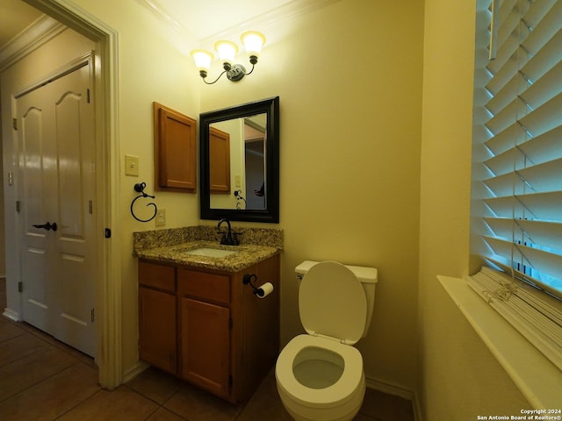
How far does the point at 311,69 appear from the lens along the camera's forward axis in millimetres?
1495

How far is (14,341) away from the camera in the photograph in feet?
5.68

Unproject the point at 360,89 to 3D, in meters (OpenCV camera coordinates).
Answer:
(0.50, -0.76, 1.37)

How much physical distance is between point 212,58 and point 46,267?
218 cm

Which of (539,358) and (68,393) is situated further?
(68,393)

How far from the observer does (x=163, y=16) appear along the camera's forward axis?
1548mm

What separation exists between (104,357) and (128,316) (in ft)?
0.82

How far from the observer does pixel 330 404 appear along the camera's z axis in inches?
32.3

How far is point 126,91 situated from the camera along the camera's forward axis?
4.48 feet

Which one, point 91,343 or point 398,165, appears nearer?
point 398,165

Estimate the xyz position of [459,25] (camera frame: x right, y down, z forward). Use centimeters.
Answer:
(60, -62, 74)

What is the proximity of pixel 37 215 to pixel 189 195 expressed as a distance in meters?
1.30

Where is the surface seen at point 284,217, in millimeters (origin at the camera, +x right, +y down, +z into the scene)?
(22, 48, 1594)

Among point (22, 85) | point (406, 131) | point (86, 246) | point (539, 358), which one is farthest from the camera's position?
point (22, 85)

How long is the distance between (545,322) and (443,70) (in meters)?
0.92

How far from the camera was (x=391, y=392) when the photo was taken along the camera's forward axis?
1.33 m

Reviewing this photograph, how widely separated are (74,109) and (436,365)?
2.56 m

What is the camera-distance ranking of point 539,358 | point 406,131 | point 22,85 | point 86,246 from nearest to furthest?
point 539,358 → point 406,131 → point 86,246 → point 22,85

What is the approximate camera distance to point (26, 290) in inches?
76.9

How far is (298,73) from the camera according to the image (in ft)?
5.03

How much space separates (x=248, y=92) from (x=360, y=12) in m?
0.87

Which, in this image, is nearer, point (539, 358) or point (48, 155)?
point (539, 358)

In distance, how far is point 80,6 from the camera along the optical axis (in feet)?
3.75
